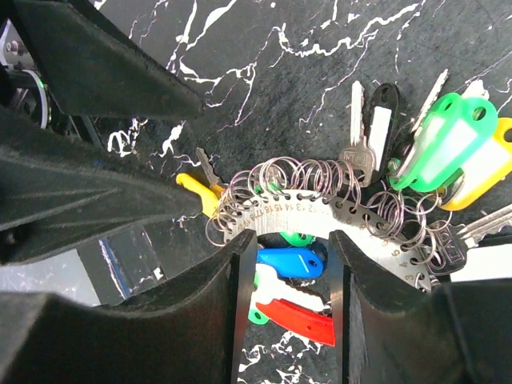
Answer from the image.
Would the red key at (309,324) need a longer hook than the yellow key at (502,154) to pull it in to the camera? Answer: yes
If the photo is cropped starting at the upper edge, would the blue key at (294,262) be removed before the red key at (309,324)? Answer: yes
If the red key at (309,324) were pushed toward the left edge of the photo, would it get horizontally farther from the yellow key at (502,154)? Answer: yes
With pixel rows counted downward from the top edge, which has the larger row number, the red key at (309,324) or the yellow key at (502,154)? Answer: the red key
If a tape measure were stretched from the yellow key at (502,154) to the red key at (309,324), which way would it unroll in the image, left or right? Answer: left
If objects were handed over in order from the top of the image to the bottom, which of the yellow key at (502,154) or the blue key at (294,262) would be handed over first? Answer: the yellow key
